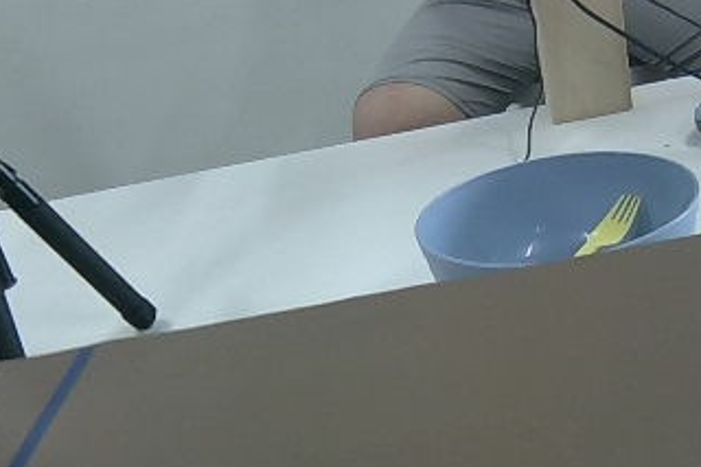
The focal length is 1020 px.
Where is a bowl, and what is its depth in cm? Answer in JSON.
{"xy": [529, 213], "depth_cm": 77.4}
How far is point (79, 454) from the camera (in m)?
0.517
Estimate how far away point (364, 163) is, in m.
1.173
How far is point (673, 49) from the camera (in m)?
1.370
